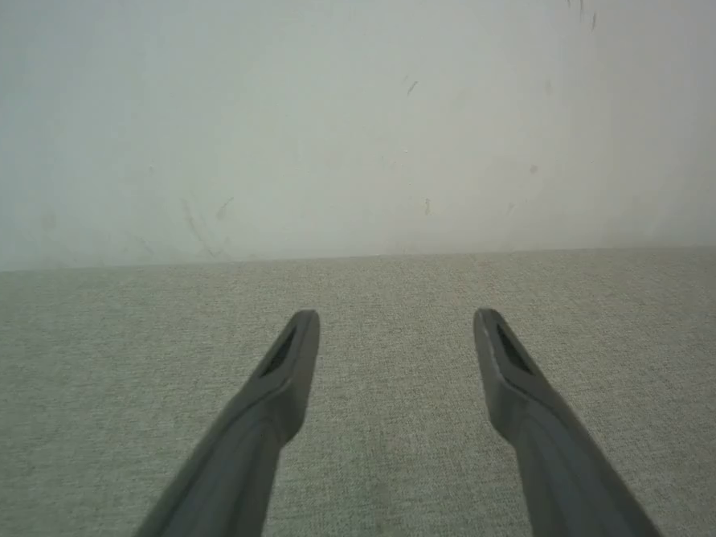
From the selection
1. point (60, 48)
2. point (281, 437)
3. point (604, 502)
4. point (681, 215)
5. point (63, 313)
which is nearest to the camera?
point (604, 502)

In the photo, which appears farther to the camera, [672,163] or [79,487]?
[672,163]

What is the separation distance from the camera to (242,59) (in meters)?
0.368

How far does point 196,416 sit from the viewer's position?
0.643ft

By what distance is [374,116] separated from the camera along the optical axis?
0.399 meters

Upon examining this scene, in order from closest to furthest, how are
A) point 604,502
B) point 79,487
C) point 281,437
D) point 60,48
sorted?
point 604,502, point 281,437, point 79,487, point 60,48

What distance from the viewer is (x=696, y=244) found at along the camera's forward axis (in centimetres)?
51.2

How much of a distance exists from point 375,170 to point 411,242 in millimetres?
102

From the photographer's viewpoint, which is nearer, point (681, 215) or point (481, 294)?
point (481, 294)

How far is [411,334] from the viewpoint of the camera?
24.4 centimetres

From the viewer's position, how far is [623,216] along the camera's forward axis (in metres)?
0.479

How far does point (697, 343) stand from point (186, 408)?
0.991 feet

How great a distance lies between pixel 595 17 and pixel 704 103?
0.183 m

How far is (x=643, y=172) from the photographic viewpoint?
446mm

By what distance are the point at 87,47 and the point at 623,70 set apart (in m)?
0.512

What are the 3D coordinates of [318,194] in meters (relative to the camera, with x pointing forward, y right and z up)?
(0.445, -0.043, 0.081)

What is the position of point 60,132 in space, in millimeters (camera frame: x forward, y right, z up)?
(397, -279, 128)

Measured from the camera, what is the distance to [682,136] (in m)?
0.420

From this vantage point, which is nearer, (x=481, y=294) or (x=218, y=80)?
(x=481, y=294)

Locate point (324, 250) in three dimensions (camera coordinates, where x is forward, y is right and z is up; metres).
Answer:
(0.484, -0.040, 0.021)

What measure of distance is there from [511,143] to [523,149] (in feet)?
0.058

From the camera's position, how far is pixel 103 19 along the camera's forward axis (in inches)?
13.64

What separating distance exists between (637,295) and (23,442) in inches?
14.93
